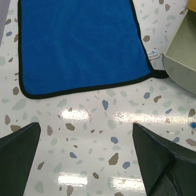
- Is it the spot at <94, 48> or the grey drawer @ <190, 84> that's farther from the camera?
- The spot at <94, 48>
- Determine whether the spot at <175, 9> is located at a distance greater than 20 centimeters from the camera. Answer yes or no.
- Yes
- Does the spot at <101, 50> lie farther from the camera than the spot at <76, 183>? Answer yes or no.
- Yes
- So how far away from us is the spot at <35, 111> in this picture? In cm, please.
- About 33.3 centimeters
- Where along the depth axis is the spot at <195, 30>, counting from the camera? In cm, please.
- About 32.4 centimeters
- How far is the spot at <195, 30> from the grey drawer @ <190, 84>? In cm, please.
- About 12.1 centimeters
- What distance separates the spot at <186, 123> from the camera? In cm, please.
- About 32.0 centimeters
